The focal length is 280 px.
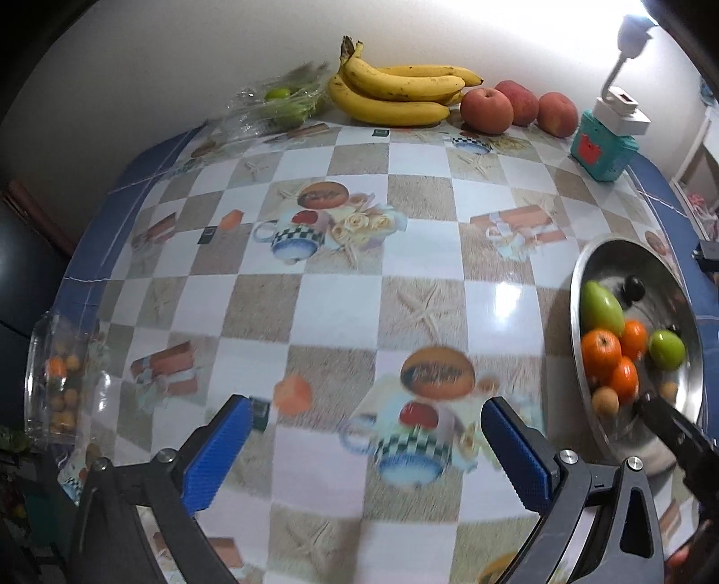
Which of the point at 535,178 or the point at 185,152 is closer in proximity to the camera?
the point at 535,178

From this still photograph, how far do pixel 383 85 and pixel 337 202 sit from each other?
7.48 inches

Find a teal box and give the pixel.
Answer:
[602, 151]

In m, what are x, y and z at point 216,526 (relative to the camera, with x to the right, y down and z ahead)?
(-0.120, 0.171, 0.151)

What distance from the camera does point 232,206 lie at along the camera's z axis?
10.80 inches

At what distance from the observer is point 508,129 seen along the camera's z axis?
296 mm

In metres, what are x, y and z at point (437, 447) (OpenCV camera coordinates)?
(0.049, 0.089, 0.167)

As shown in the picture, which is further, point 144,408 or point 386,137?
point 386,137

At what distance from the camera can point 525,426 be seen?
0.080 meters

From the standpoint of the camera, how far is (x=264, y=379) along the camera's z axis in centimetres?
19.7

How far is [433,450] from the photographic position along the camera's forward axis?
0.166 meters

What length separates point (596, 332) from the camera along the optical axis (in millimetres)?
149

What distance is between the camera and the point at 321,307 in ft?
0.707

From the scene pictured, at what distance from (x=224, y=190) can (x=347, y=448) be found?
1.041ft

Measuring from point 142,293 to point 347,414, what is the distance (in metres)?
0.275

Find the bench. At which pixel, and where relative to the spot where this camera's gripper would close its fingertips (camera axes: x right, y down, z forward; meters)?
(333, 306), offset (-0.024, -0.042, 0.084)

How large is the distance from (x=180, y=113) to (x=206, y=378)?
1.925 feet

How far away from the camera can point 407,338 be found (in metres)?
0.199

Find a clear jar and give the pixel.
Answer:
(59, 382)

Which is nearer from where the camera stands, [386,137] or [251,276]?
[251,276]
